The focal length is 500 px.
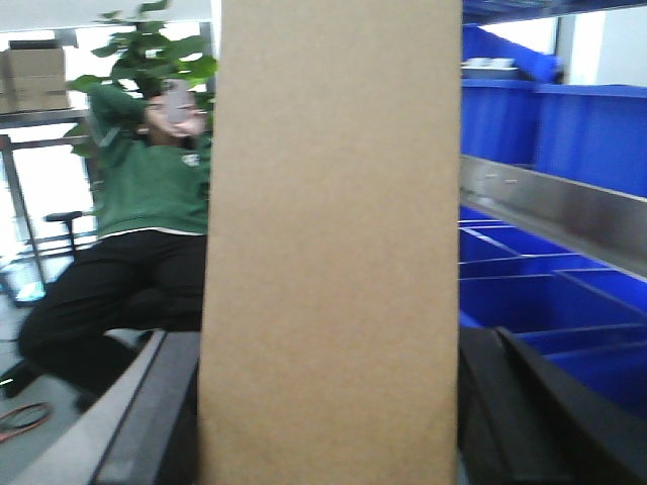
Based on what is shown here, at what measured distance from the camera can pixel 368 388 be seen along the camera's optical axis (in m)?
0.089

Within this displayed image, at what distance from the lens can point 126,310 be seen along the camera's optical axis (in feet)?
4.751

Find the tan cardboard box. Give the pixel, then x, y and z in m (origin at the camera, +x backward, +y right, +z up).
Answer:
(334, 202), at (-0.091, 0.002, 0.004)

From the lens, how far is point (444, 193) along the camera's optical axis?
3.63 inches

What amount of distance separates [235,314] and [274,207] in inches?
0.81

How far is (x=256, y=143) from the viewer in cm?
9.2

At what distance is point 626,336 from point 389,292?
1.345 meters

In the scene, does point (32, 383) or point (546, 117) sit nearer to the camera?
point (546, 117)

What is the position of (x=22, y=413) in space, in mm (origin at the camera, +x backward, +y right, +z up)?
(-1697, -1010, -635)

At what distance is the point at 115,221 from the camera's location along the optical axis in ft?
5.447

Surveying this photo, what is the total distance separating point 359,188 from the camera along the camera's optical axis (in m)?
0.091

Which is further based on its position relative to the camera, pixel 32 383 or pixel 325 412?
pixel 32 383

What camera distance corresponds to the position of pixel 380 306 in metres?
0.090

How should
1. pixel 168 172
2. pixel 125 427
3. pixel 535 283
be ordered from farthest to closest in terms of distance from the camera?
pixel 168 172 > pixel 535 283 > pixel 125 427

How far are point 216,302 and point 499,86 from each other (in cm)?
94.1

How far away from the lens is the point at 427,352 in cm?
9.0

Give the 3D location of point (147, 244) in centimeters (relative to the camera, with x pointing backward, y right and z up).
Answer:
(-155.1, -54.2, -5.6)
